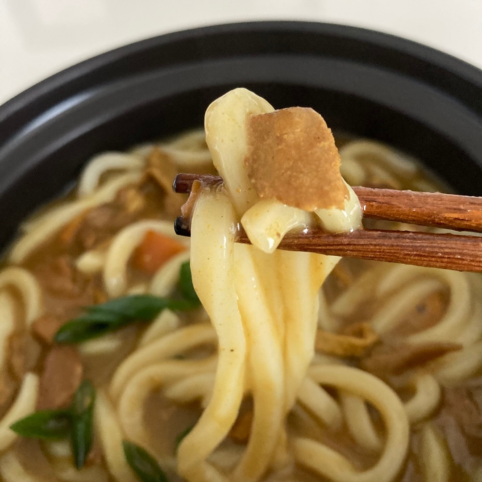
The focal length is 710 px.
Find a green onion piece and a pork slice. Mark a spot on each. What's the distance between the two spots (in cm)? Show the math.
Green onion piece: at (126, 312), depth ≈ 21.8 cm
Pork slice: at (405, 356), depth ≈ 20.3 cm
Offset across the image ≈ 8.3 cm
Depth offset = 21.8 − 20.3 = 1.5 cm
Straight-line distance = √(offset across the image² + depth offset²) = √(8.3² + 1.5²) = 8.4 cm
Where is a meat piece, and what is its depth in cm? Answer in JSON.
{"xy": [285, 157], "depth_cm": 15.2}
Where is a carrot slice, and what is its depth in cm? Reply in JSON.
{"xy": [155, 251], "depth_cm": 23.4}
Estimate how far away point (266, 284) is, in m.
0.175
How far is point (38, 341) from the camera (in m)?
0.218
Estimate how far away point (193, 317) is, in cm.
22.2
